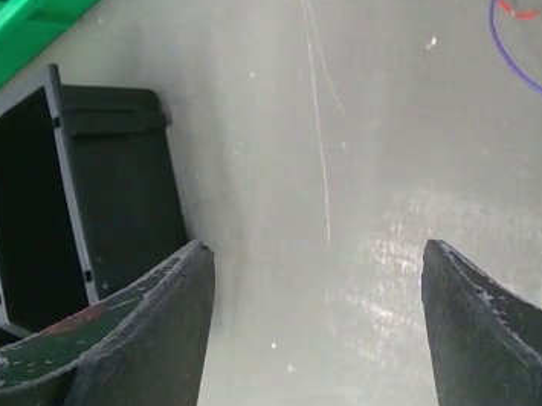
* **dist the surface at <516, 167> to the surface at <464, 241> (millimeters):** 43
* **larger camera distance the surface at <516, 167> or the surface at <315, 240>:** surface at <315, 240>
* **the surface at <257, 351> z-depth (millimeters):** 372
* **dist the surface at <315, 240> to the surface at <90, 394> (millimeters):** 262
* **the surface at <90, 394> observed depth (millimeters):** 74
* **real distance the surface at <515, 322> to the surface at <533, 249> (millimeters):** 177
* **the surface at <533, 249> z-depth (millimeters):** 251
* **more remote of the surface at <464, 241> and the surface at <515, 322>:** surface at <464, 241>
